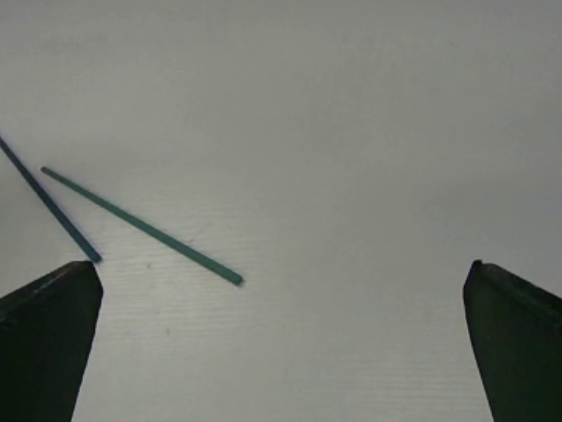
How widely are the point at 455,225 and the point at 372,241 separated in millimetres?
61

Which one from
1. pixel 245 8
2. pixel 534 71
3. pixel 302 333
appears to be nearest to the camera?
pixel 302 333

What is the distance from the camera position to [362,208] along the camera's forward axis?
0.455m

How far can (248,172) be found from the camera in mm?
473

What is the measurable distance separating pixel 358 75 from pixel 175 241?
198 mm

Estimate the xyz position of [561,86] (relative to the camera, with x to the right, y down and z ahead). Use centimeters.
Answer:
(22.1, -9.8, 48.1)

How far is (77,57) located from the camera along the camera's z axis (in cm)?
52.4

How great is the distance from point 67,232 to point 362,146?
0.765ft

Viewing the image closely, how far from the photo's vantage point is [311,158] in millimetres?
473

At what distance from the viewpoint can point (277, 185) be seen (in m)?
0.467

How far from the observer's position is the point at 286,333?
16.77 inches

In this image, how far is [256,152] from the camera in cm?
47.9

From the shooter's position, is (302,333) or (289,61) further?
(289,61)

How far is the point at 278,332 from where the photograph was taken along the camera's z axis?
0.427 m

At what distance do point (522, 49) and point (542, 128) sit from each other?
74 millimetres

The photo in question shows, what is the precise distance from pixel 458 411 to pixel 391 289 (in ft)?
0.293

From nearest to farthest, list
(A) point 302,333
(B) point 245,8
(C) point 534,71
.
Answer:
1. (A) point 302,333
2. (C) point 534,71
3. (B) point 245,8

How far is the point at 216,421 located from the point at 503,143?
0.952 ft

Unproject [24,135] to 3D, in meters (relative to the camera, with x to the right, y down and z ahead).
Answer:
(-0.211, -0.062, 0.500)

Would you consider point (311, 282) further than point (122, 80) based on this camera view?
No

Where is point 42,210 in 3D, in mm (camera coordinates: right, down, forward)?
(-184, -1, 473)

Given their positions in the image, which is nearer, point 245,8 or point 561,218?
point 561,218

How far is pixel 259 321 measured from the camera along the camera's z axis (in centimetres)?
43.0
